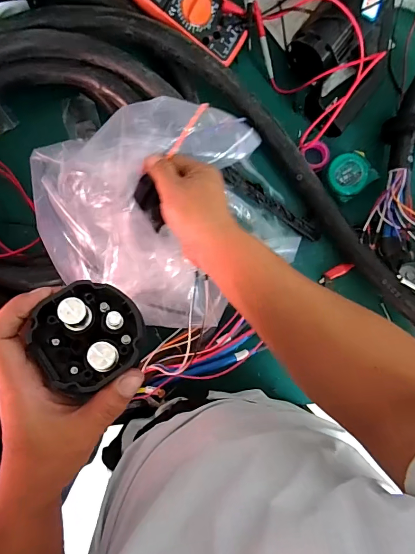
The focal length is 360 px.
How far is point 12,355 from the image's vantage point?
218mm

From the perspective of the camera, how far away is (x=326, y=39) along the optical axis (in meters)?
0.523

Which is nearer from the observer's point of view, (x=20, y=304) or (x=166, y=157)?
(x=20, y=304)

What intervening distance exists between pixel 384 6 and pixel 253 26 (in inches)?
7.05

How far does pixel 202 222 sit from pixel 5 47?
1.312 feet

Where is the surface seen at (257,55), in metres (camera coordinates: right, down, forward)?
(0.073, -0.330, 0.571)

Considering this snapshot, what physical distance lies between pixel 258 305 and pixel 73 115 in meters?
0.448

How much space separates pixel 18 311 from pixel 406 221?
48.8 centimetres

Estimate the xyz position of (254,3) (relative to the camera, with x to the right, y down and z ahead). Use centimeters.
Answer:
(6.3, -38.2, 53.7)

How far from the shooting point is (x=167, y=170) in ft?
1.180

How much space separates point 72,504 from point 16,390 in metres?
0.615

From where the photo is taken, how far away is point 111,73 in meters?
0.514

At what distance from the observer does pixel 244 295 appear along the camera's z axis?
0.331 metres

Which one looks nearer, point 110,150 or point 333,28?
point 110,150

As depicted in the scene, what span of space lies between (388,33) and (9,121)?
1.901 ft

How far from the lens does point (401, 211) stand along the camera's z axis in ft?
1.660

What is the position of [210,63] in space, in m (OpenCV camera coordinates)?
(0.002, -0.292, 0.519)

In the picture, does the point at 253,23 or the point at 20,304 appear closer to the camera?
the point at 20,304

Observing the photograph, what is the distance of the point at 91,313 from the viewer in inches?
9.78

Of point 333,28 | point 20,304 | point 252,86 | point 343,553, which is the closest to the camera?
point 343,553

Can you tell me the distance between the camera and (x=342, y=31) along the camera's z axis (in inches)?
20.53

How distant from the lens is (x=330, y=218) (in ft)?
1.782

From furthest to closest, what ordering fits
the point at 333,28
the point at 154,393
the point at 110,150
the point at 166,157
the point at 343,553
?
the point at 333,28, the point at 154,393, the point at 110,150, the point at 166,157, the point at 343,553
